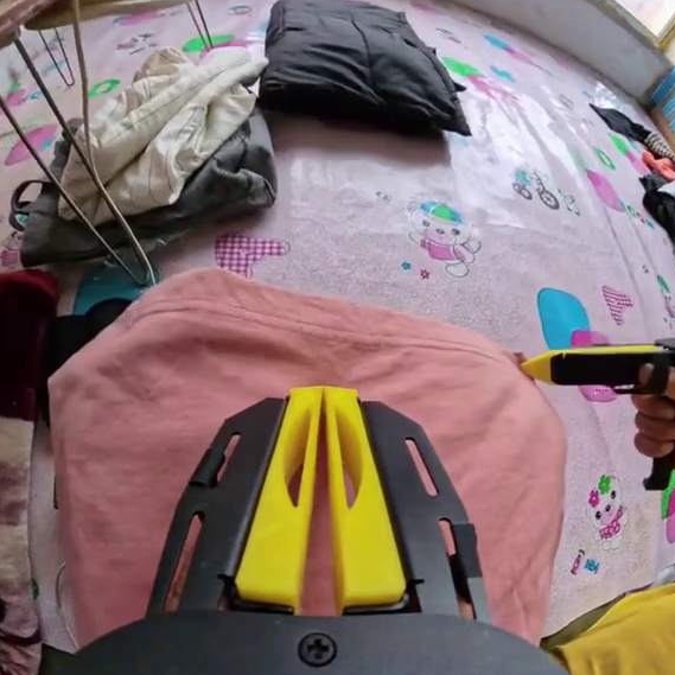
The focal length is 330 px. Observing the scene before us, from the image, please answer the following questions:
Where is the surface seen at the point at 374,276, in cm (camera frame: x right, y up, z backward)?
(4.5, 7.4, -40.4)

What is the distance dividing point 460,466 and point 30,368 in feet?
1.341

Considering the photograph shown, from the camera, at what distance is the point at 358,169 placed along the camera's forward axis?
0.468 m

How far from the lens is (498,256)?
1.505ft

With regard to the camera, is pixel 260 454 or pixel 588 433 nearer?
pixel 260 454

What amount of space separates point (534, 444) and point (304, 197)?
392 mm

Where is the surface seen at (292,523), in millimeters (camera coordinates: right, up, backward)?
(-10, -43, -68)

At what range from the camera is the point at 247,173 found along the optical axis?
0.372 meters

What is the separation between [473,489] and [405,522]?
96mm

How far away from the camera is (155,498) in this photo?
10.8 centimetres

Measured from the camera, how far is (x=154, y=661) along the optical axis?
3.1 centimetres

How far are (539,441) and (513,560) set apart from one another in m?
0.069

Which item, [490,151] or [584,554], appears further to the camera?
[490,151]

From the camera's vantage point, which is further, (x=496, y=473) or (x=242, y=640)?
(x=496, y=473)

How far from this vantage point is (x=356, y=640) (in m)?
0.040

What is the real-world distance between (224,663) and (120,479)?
0.104m

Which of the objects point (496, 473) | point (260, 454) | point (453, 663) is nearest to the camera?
point (453, 663)

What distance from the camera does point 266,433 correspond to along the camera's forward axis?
0.310 feet

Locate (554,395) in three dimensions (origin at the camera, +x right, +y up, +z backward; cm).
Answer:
(29.5, -6.7, -39.5)

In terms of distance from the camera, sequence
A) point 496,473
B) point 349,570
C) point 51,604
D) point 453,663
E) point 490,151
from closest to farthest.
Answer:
point 453,663 < point 349,570 < point 496,473 < point 51,604 < point 490,151

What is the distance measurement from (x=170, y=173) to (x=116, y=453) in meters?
0.306

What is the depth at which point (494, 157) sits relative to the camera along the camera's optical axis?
551 mm

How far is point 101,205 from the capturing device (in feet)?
1.087
